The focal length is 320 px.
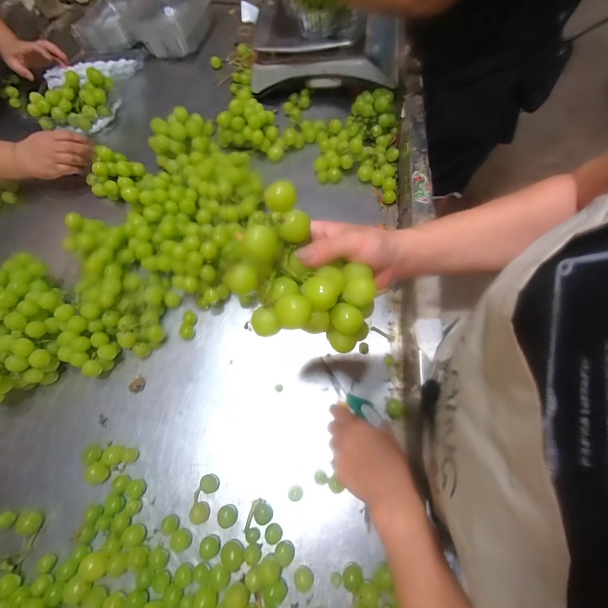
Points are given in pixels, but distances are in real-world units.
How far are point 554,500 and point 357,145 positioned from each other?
613mm

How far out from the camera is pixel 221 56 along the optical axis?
78.7 centimetres

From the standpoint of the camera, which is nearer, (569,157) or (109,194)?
(109,194)

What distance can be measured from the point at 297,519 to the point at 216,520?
0.106 m

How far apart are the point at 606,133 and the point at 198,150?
234.1 centimetres

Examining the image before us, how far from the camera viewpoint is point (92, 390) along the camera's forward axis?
49.8 cm

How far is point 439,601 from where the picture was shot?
249 millimetres

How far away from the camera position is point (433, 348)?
40.8 centimetres

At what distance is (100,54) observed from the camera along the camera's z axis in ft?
2.612

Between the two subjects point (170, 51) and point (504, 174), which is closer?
point (170, 51)

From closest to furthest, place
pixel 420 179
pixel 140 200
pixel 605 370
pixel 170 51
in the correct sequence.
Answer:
1. pixel 605 370
2. pixel 420 179
3. pixel 140 200
4. pixel 170 51

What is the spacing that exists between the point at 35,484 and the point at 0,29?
97.2 cm

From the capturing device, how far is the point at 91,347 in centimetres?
48.7

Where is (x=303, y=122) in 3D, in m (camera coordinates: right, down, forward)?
(-0.001, -0.378, 0.659)

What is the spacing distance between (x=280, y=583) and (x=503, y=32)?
92.1 cm

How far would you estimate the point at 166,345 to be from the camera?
1.707 ft

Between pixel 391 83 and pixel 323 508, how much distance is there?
815 mm

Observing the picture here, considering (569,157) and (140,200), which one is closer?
(140,200)

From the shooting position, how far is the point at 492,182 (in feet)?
5.631

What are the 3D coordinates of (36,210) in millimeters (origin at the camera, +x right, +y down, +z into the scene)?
(-564, -198, 668)

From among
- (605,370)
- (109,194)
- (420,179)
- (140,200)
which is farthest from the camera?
(109,194)

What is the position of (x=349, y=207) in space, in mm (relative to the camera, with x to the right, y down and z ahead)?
(91, -192, 629)

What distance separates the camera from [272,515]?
0.418 m
